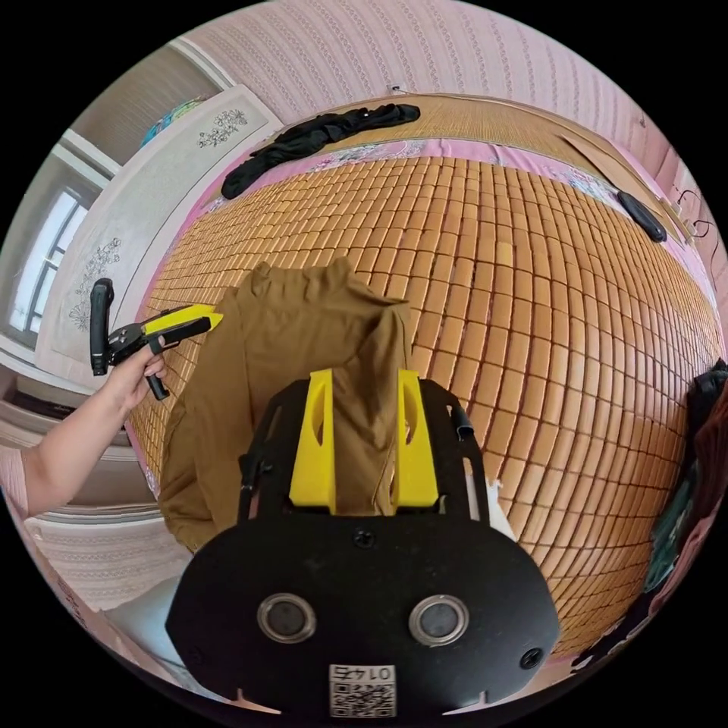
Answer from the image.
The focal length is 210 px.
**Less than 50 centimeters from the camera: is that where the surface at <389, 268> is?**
yep

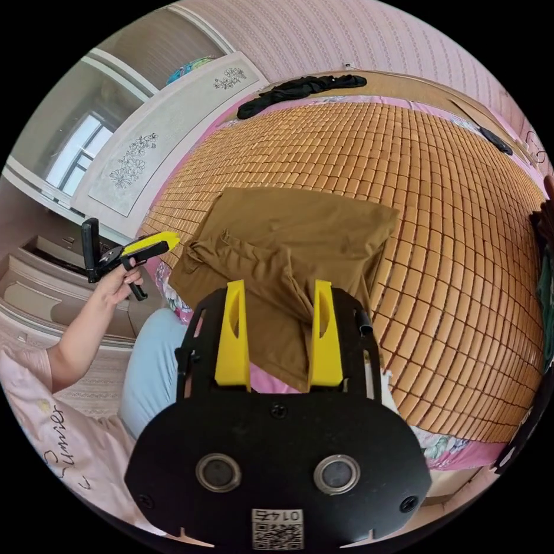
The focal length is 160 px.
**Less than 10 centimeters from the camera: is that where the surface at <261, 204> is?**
nope

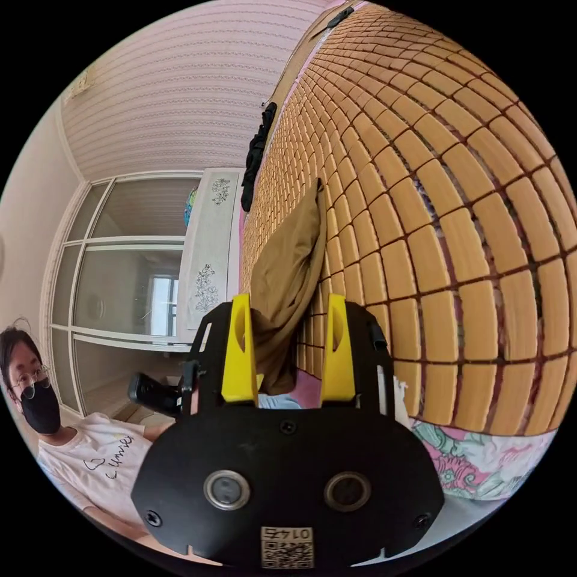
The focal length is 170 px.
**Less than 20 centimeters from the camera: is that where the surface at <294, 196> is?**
nope

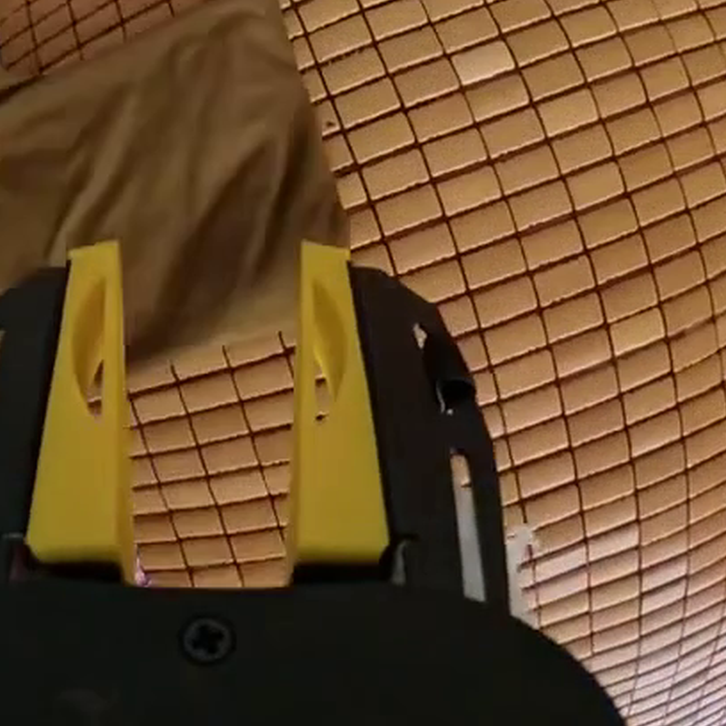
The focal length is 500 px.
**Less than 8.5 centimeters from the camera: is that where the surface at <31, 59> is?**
nope

